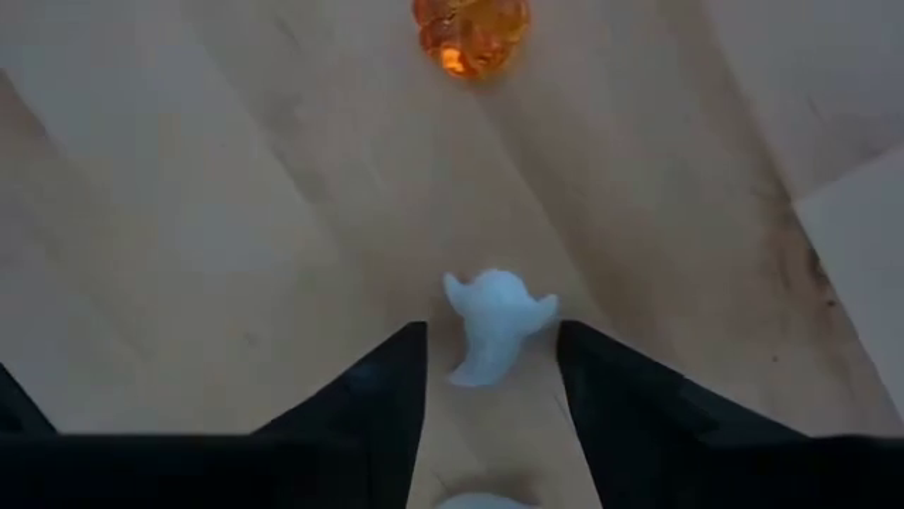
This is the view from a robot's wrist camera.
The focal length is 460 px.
What left-right and up-down translation of the end effector aligns it with the white ghost, leaving depth alone?
0.2 cm to the left, 0.6 cm up
how much do we translate the arm in the plane perpendicular to the gripper's axis to target the orange pumpkin
0.7 cm to the left, 6.5 cm up
